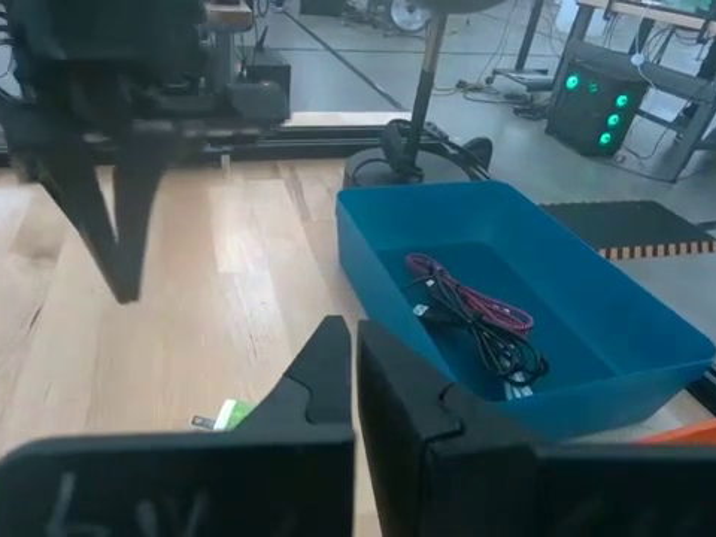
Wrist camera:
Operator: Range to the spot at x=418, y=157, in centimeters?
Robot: 63.2 centimeters.
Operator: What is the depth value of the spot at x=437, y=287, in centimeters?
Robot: 41.0 centimeters.
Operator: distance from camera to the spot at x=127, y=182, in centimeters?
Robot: 21.2 centimeters.
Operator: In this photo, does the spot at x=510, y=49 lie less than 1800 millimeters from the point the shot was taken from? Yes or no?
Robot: No.
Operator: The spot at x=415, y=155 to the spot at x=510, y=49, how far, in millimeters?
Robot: 4301 millimeters.
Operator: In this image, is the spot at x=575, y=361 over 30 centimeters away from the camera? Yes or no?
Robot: Yes.
